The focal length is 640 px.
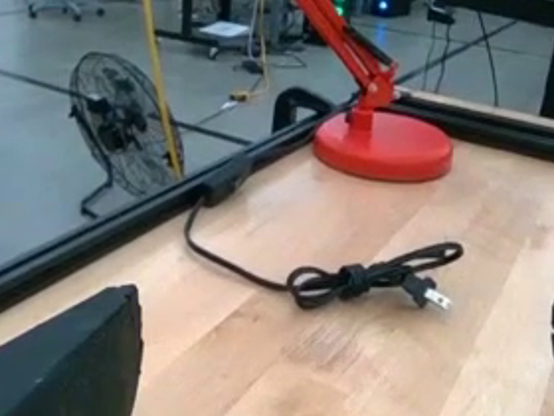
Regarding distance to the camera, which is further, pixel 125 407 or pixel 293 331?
pixel 293 331

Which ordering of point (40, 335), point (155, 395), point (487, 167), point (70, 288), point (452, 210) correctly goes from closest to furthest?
1. point (40, 335)
2. point (155, 395)
3. point (70, 288)
4. point (452, 210)
5. point (487, 167)

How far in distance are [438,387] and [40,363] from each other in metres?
0.340

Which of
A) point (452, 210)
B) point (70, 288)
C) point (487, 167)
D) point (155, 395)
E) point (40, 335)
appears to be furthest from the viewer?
point (487, 167)

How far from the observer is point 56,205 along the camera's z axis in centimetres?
234.0

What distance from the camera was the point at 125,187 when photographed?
2469 mm

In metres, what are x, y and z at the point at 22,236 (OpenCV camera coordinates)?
(-0.841, 0.094, 2.129)

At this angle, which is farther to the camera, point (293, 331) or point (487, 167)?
point (487, 167)

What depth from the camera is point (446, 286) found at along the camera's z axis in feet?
1.580

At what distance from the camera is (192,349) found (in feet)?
1.298

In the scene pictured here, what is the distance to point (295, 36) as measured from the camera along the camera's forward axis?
16.403ft

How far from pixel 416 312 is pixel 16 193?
7.358ft

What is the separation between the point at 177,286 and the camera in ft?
1.493

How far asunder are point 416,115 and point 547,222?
27.9 centimetres

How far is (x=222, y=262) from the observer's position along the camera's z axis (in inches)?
18.99

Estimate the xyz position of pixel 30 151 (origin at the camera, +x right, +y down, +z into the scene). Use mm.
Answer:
(-1068, -246, 2775)

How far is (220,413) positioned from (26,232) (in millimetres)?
1967

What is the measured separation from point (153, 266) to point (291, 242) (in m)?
0.115

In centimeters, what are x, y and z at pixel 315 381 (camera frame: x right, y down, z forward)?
(2.2, 10.1, 37.7)

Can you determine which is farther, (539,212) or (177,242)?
(539,212)

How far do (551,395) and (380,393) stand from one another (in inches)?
4.07

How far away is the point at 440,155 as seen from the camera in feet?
2.203

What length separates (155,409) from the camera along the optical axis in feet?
1.153
